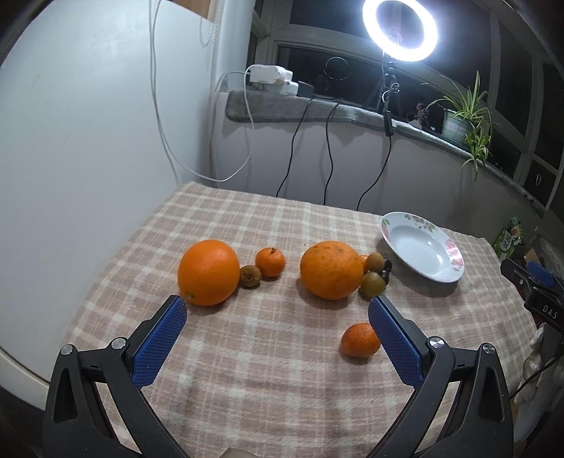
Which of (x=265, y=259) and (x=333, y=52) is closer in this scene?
(x=265, y=259)

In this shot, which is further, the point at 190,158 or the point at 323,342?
the point at 190,158

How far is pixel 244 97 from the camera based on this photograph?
45.4 cm

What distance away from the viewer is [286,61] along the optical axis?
965 mm

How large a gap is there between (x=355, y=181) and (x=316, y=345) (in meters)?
0.494

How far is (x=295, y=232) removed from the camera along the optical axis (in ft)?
1.120

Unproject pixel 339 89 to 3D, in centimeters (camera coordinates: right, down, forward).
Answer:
(36.5, -86.1, 104.6)

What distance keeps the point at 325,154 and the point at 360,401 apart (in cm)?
53.9

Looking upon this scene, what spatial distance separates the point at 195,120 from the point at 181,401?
51.6 cm

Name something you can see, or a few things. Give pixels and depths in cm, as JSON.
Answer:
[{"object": "small mandarin", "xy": [360, 340], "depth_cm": 17.1}]

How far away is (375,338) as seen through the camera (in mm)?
170

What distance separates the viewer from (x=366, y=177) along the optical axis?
0.560 metres

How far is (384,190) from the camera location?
57.5 centimetres

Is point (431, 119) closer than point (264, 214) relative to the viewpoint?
No

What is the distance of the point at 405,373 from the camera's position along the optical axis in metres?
0.061

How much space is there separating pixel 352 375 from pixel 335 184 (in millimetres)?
511

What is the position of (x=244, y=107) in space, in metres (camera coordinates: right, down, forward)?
(-0.084, -0.316, 0.470)

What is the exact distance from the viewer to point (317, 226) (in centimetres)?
36.3
